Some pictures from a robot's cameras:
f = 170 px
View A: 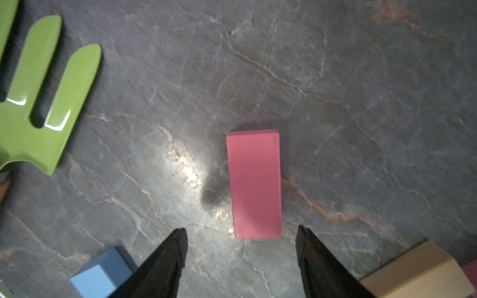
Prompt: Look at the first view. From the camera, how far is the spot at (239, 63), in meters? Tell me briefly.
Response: Around 0.095 metres.

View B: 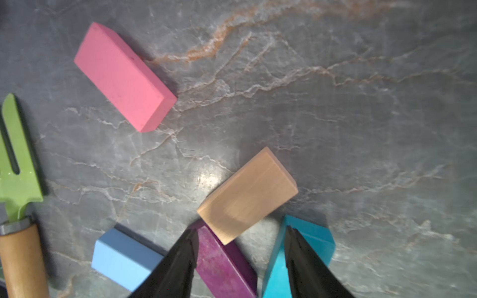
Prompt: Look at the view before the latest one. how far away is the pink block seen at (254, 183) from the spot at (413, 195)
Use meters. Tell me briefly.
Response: That's roughly 0.101 metres.

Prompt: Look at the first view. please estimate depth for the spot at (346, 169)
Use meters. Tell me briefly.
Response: It's 0.103 metres away.

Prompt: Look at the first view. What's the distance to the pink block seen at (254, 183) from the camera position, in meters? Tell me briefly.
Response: Approximately 0.093 metres.

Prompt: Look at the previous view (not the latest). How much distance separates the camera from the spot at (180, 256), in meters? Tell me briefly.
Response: It's 0.089 metres away.

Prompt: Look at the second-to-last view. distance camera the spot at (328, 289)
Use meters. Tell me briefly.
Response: About 0.064 metres.

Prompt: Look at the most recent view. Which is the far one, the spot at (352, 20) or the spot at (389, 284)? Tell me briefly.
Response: I think the spot at (389, 284).

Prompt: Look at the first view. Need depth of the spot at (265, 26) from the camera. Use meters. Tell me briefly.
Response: Approximately 0.091 metres.

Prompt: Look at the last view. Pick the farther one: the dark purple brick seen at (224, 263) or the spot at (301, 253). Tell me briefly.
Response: The dark purple brick seen at (224, 263) is the farther one.

